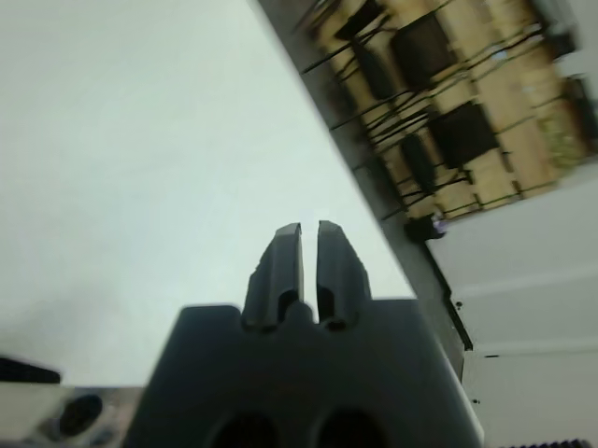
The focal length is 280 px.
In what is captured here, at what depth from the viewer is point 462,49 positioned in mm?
2056

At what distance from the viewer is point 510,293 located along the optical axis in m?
2.358

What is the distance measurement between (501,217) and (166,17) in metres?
2.602

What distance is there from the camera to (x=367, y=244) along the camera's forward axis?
45.4cm

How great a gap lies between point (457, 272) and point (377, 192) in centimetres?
106.2

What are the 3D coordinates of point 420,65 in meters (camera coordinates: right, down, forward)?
(0.830, -1.284, 2.038)

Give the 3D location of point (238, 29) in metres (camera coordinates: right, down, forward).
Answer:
(-0.097, -0.294, 0.384)

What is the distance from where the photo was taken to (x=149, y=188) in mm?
224

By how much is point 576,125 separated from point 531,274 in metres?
1.154

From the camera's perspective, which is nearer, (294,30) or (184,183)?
(184,183)

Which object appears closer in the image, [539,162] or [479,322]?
[539,162]

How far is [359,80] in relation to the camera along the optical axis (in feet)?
7.496

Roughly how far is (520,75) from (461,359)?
7.803 feet

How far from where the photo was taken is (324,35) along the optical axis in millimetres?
2189

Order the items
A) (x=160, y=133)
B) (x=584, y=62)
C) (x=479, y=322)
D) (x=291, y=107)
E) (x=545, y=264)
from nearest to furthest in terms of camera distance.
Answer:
1. (x=160, y=133)
2. (x=291, y=107)
3. (x=584, y=62)
4. (x=545, y=264)
5. (x=479, y=322)

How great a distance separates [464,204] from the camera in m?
2.377

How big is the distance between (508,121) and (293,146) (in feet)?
7.888

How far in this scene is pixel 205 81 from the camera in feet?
1.006

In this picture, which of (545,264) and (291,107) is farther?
(545,264)

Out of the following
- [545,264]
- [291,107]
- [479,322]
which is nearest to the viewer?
[291,107]

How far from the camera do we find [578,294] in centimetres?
210.8

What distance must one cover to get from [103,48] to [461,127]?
2338 mm

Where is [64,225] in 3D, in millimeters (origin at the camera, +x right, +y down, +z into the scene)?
(-157, -9, 176)
